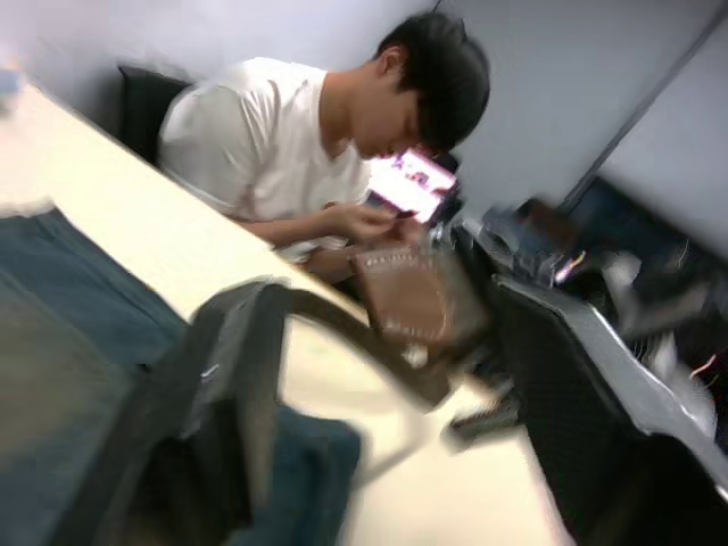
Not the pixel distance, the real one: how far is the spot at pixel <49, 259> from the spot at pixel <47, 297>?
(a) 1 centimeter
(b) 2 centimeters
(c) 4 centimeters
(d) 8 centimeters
(c) 4 centimeters
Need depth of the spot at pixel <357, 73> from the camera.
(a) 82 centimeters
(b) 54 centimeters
(a) 82 centimeters
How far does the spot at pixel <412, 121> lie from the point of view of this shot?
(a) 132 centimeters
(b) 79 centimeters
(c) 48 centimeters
(b) 79 centimeters
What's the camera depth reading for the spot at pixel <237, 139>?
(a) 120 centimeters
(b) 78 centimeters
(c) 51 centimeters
(b) 78 centimeters
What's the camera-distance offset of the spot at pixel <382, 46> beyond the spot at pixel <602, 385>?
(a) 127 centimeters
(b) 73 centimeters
(b) 73 centimeters
